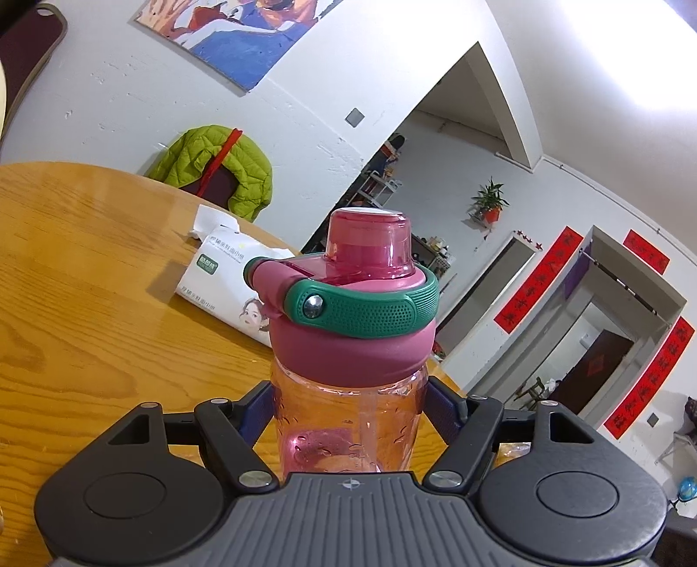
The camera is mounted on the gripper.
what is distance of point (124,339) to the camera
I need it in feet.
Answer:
0.7
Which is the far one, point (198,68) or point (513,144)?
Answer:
point (513,144)
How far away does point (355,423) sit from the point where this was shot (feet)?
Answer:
0.4
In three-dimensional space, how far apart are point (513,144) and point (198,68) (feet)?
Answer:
8.8
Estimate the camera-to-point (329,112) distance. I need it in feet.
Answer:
4.8
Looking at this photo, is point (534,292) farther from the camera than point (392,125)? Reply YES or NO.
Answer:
YES
